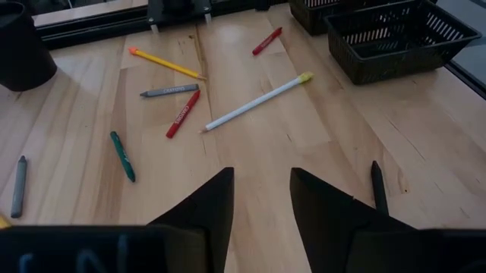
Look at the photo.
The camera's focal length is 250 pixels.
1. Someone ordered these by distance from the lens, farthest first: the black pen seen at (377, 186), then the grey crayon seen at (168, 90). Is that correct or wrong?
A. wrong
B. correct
A. wrong
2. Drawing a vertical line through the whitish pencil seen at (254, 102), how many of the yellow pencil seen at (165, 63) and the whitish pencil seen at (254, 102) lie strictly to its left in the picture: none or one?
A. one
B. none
A. one
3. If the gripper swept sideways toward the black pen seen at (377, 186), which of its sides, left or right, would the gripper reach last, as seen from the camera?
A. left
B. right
B. right
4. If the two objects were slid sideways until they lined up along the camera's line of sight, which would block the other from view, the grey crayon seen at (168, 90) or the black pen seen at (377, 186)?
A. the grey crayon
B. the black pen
B. the black pen
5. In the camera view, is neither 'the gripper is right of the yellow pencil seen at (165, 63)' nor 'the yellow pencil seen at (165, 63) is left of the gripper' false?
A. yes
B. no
A. yes
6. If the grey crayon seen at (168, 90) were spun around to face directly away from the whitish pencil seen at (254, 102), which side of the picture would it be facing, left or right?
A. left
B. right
A. left
